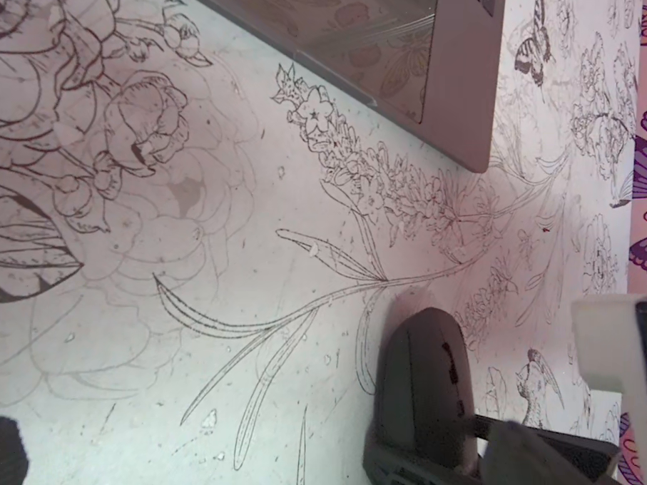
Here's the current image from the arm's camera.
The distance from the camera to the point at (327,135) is 21.1 cm.
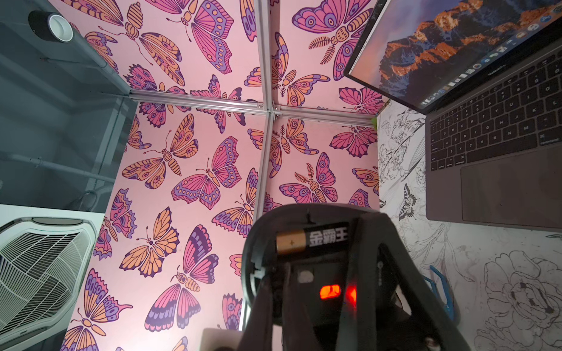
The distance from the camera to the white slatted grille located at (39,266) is 148.7 cm.
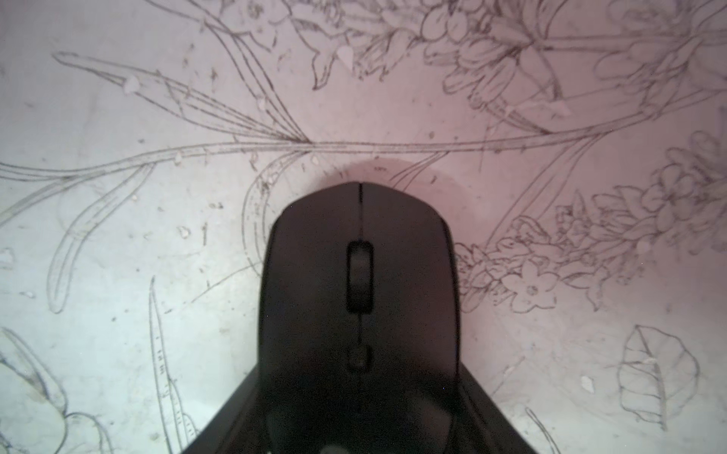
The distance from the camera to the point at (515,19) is 8.1 cm.
